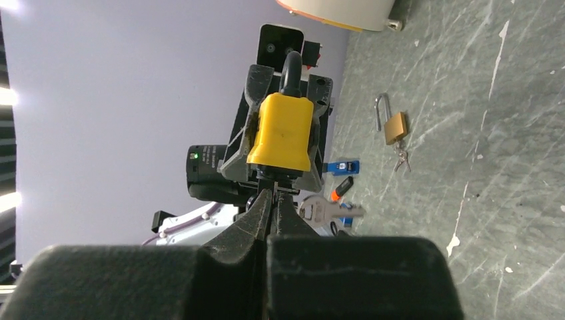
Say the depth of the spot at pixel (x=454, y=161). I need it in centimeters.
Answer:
Approximately 42.9 centimeters
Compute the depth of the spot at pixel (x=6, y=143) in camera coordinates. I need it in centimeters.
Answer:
Approximately 246.8 centimeters
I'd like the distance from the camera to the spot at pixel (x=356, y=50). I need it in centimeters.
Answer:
Approximately 77.8 centimeters
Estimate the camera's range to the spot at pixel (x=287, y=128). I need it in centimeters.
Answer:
Approximately 13.2 centimeters
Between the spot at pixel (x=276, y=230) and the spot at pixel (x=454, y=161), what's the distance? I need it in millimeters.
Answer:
Approximately 424 millimeters
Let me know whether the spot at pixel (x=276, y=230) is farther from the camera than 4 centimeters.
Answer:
Yes
